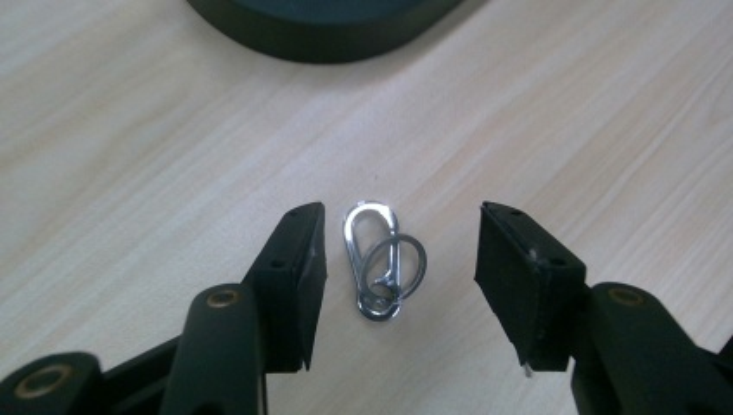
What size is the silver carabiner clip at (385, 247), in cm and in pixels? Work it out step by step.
Real span ≈ 4.6 cm
Endpoints: (375, 202), (399, 312)
Apparent span = √((399 − 375)² + (312 − 202)²) = 113 px
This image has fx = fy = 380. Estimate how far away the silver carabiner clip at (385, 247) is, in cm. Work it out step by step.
Depth = focal length × real span / apparent span = 380 × 4.6 / 113 = 15.5 cm
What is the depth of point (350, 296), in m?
0.153
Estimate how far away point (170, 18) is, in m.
0.162
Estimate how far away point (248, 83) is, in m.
0.162
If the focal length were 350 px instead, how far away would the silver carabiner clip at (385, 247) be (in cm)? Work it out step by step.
Depth = focal length × real span / apparent span = 350 × 4.6 / 113 = 14.2 cm
